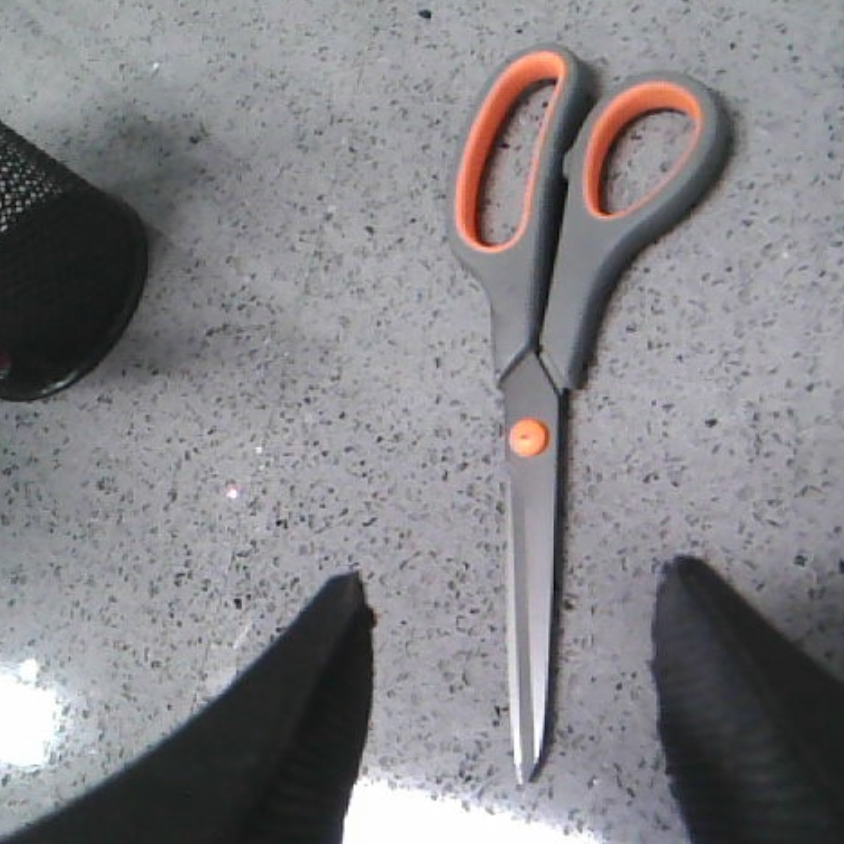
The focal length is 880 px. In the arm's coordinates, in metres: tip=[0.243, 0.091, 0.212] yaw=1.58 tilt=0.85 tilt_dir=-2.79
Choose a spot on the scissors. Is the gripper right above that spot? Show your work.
Scissors: pixel (556, 285)
Spot straight below the gripper: (681, 697)
Gap right in the image ≈ -0.019 m
Gap up in the image ≈ 0.105 m
Image right, in the arm's axes = (cos(yaw), sin(yaw)) = (cos(1.58), sin(1.58)) = (-0.009, 1.000)
Image up, in the arm's axes = (-sin(yaw), cos(yaw)) = (-1.000, -0.009)
Move = gap right * image right + gap up * image up = -0.019 * (-0.009, 1.000) + 0.105 * (-1.000, -0.009) = (-0.105, -0.020) m
Target = tip + move = (0.243, 0.091) + (-0.105, -0.020) = (0.138, 0.071) m
Distance to move = sqrt((-0.105)^2 + (-0.020)^2) = 0.107 m
Lined up (within 0.02 m)? 0.107 >= 0.02, so no
